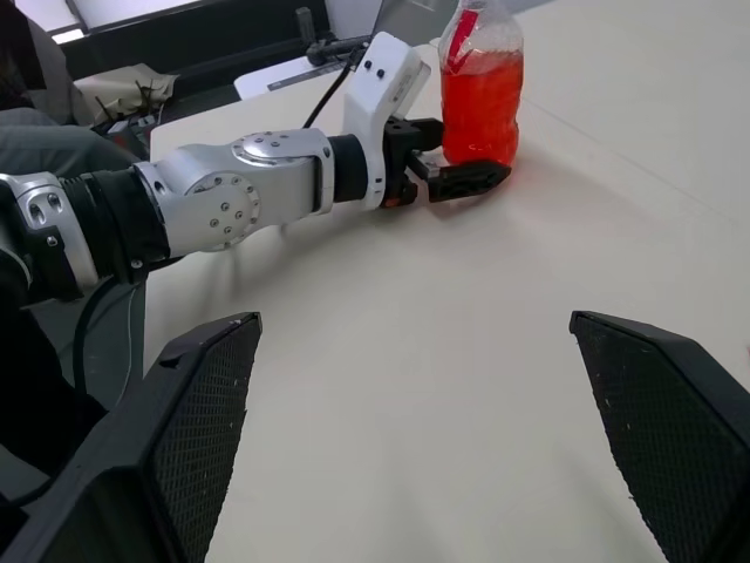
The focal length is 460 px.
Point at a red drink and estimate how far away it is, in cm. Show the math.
Location: (481, 96)
Opposite edges: (482, 53), (482, 158)
Size in pixels = 158 − 53 = 105 px
Physical size ≈ 7.9 cm
Depth = focal length × physical size ÷ size in pixels = 460 × 7.9 ÷ 105 = 34.6 cm
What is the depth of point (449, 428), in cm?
23.7
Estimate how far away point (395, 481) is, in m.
0.224
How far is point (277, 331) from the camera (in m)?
0.305
